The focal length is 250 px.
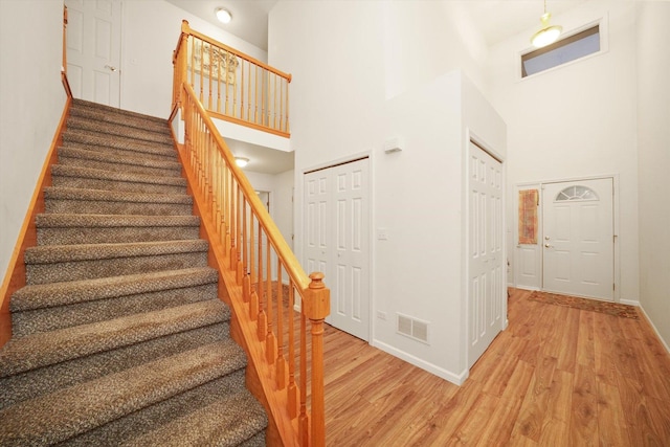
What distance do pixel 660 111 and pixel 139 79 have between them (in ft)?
23.8

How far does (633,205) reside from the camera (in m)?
3.94

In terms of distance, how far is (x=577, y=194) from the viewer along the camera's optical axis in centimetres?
446

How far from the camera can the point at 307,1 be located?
12.3 feet

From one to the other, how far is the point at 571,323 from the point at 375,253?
2.81m

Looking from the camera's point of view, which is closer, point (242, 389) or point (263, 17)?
point (242, 389)

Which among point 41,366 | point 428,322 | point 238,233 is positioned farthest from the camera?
point 428,322

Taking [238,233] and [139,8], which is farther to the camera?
[139,8]

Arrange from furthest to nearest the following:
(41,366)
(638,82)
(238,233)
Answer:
(638,82)
(238,233)
(41,366)

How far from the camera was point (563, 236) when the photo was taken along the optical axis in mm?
4578

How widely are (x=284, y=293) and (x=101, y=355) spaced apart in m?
3.25

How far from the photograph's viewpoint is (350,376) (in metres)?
2.14

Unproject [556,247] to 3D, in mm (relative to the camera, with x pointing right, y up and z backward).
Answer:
(4056, -441, -4648)

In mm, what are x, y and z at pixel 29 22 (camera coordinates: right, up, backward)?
(-1967, 1296, -1636)

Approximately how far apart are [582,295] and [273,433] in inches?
219

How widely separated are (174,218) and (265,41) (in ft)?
18.1

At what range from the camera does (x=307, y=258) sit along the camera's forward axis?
3574 millimetres

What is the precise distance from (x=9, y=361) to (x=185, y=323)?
2.06 feet

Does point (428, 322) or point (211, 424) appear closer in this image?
point (211, 424)

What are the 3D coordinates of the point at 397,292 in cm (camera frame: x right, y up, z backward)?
(61, -68, -248)

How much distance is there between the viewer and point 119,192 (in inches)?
84.1

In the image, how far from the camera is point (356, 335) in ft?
9.40

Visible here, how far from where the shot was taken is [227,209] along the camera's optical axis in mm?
1905
